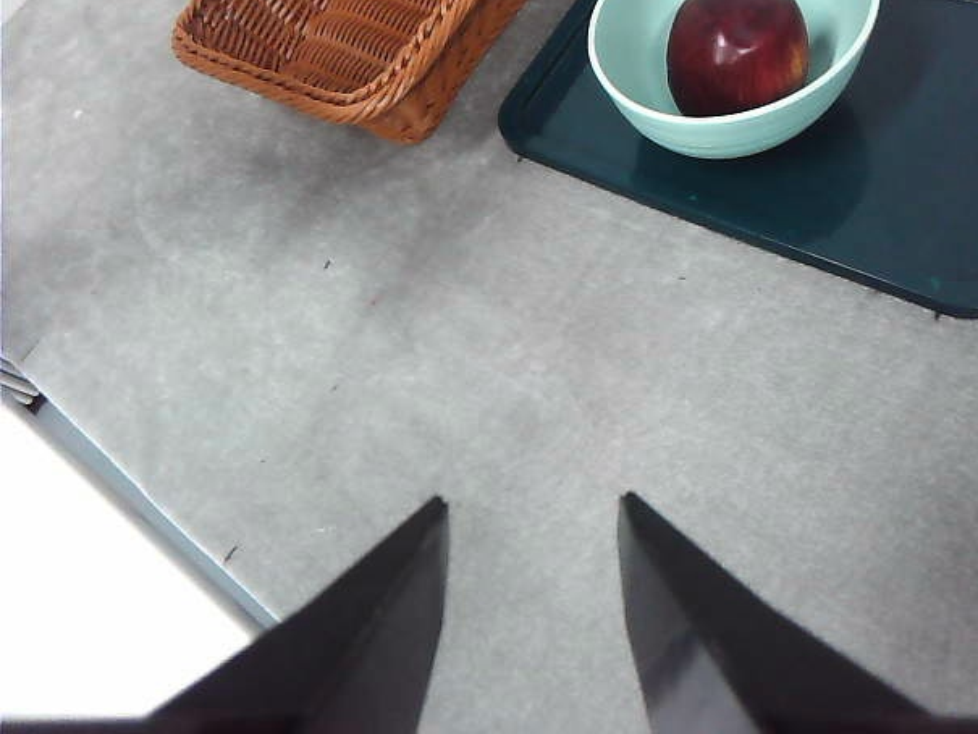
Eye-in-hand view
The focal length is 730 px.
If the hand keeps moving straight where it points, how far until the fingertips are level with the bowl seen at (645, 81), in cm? about 27.5 cm
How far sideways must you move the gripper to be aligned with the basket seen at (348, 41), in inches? left 4.6 in
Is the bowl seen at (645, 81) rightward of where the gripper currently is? yes
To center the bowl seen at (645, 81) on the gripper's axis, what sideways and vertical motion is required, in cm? right 5.6 cm, up 6.2 cm
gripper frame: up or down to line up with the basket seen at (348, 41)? up
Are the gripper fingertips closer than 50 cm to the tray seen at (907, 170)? yes
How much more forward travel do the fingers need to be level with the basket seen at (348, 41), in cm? about 40.2 cm
